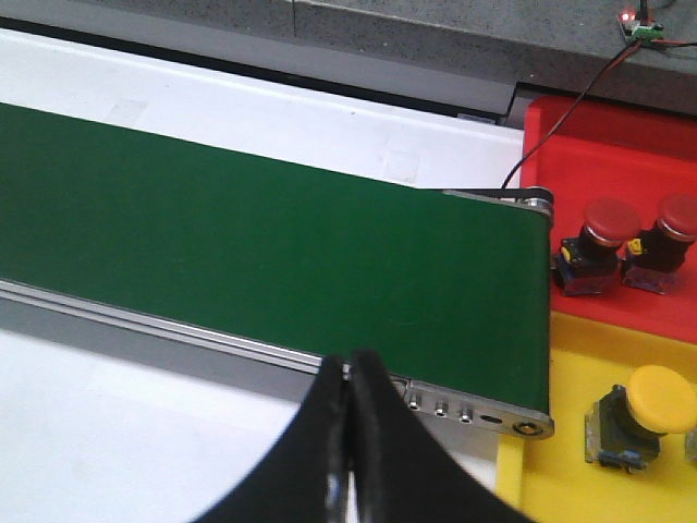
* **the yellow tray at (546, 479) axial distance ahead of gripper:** 0.163 m
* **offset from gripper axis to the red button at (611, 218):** 0.174 m right, 0.037 m down
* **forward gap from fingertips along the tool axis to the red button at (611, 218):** 0.251 m
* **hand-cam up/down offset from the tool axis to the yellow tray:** 0.177 m down
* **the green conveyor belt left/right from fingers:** 0.041 m left
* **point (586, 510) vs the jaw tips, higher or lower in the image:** Lower
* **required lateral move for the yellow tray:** Right
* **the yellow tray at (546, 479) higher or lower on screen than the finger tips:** Lower
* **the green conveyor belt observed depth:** 0.344 m
